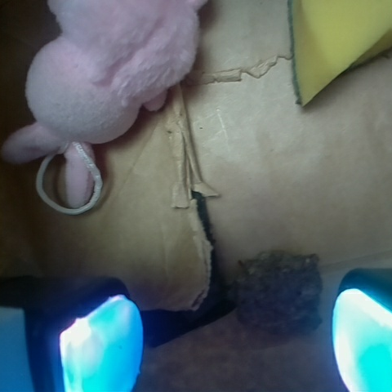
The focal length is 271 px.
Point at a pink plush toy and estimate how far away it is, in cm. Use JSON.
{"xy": [110, 73], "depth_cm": 8.0}
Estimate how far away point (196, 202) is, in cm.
11.5
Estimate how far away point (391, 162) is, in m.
0.115
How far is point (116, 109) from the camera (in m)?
0.090
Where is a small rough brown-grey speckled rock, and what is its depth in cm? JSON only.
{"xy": [276, 289], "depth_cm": 9.8}
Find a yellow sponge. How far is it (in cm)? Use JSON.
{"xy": [355, 36], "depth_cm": 8.2}
